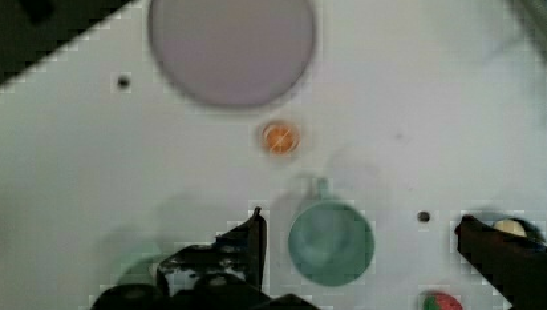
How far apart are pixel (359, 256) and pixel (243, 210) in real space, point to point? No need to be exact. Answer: 7 inches.
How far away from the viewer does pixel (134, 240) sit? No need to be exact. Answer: 24 inches.
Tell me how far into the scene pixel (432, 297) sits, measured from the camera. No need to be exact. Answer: 24 inches.
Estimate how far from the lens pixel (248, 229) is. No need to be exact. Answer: 6 inches.
